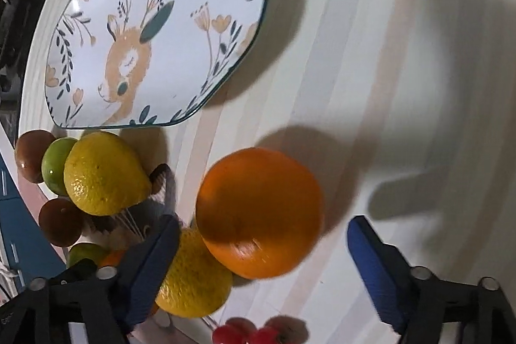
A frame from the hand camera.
Q: In image coordinates where x increases rightward, what sign, positive or negative, does the horizontal displacement from the brown fruit @ (41, 142) to the orange @ (260, 204) have?
A: Positive.
Q: The arm must reach the orange @ (260, 204), starting from the brown fruit @ (41, 142); which direction across the image is that, right or left?
A: Right.
Q: Suppose you trimmed away the right half of the picture. Would most of the floral plate @ (146, 41) remain?
A: Yes.
